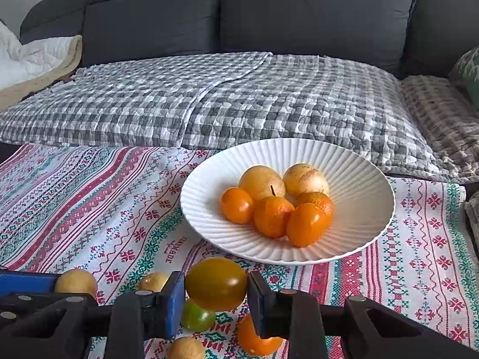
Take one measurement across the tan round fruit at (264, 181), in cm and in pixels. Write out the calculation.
Actual span ~ 4.1 cm
Edges: (240, 187), (281, 178)
Span in the image = sqrt((281 - 240)**2 + (187 - 178)**2) = 42 px
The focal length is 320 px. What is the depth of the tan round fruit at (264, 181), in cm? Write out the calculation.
Distance = focal length * actual span / span in the image = 320 * 4.1 / 42 = 31.2 cm
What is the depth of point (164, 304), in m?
0.104
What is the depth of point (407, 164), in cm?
32.0
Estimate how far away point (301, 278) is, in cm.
24.6
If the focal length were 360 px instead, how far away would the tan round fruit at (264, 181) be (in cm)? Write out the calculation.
Distance = focal length * actual span / span in the image = 360 * 4.1 / 42 = 35.1 cm
